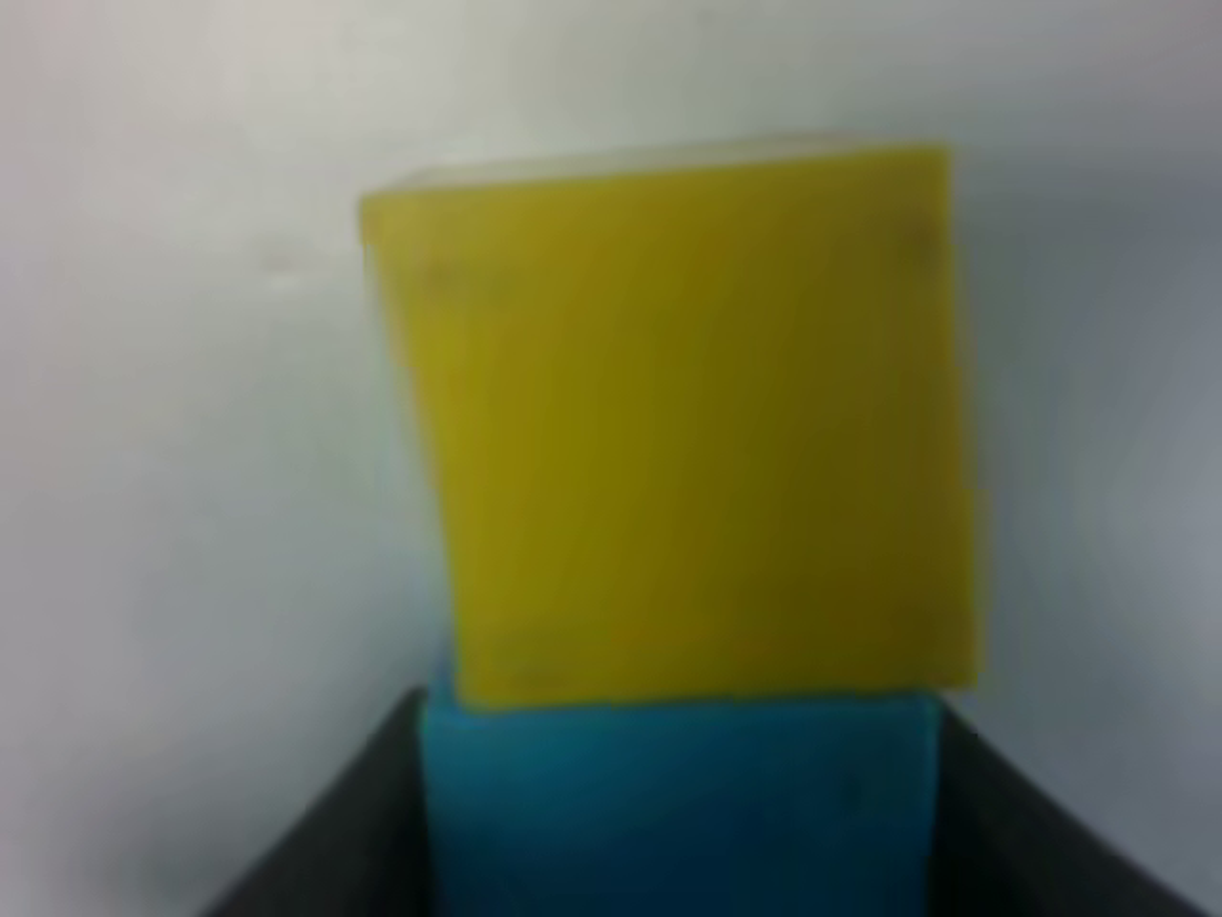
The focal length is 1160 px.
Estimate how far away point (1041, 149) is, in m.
0.124
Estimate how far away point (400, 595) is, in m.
0.129
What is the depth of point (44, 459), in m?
0.123
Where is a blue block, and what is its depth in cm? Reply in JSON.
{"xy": [711, 810], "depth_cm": 10.2}
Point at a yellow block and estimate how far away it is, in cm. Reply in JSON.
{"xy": [680, 358], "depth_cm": 9.4}
